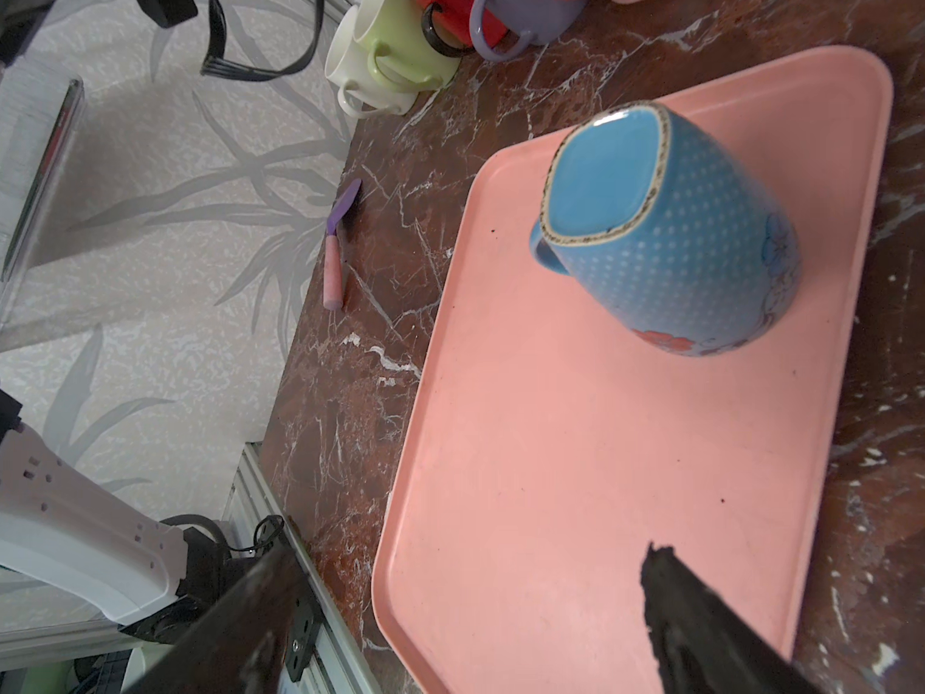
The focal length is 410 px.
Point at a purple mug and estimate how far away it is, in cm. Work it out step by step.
Pixel: (538, 16)
Edge pixels: (470, 13), (580, 13)
Apparent size = 580 - 470 = 110 px
Physical size: about 9.2 cm
Distance from the camera = focal length * physical size / apparent size = 410 * 9.2 / 110 = 34.3 cm
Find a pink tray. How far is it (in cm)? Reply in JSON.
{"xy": [583, 446], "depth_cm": 24.3}
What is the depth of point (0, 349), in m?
0.543
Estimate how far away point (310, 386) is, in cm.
57.9
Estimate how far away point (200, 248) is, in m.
0.660
